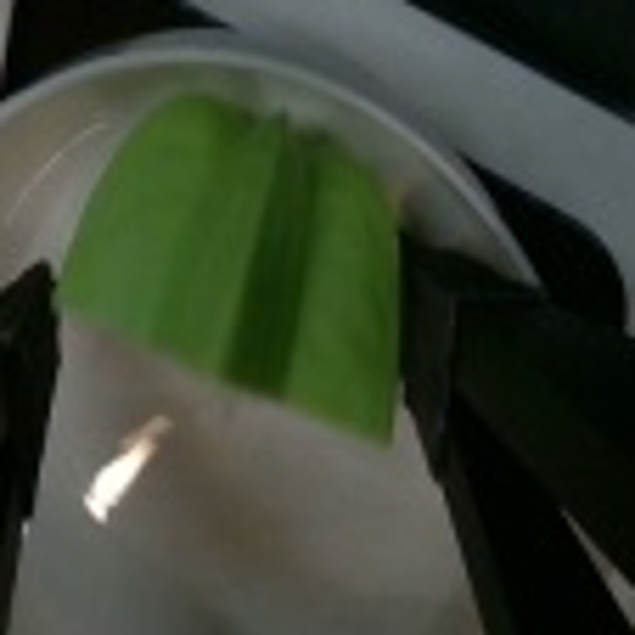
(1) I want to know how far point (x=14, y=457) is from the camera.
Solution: roughly 0.120 m
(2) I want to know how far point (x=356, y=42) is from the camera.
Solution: roughly 0.147 m
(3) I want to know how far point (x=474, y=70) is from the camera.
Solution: roughly 0.144 m
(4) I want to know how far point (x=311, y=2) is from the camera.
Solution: roughly 0.147 m
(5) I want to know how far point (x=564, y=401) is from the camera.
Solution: roughly 0.098 m
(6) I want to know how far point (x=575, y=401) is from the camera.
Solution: roughly 0.096 m
